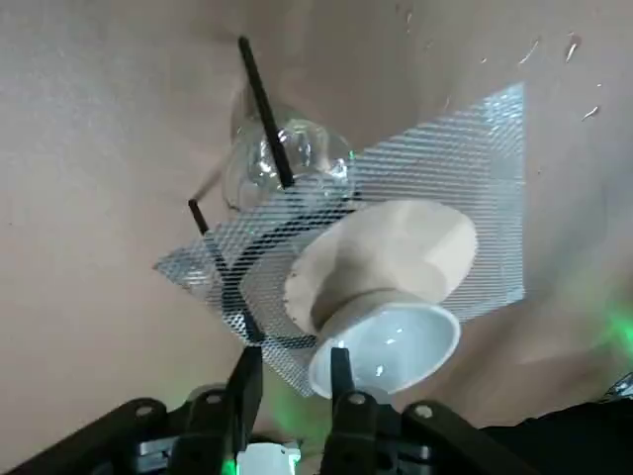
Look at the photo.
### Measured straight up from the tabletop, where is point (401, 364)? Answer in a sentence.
It's 15.4 cm up.

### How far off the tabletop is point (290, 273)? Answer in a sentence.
Its height is 12.8 cm.

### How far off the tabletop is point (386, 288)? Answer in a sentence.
Its height is 13.9 cm.

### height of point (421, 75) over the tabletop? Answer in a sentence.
It's 0.0 cm up.

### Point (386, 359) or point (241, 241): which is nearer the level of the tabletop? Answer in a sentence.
It's point (241, 241).

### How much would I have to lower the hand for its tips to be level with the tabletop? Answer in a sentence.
The tips are 14.6 cm up.

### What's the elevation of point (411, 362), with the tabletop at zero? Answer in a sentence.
It's 15.4 cm up.

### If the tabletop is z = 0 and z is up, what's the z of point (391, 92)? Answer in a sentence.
Its height is 0.0 cm.

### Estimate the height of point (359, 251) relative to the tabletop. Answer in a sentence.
Its height is 13.1 cm.

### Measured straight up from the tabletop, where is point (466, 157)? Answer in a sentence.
Its height is 13.1 cm.

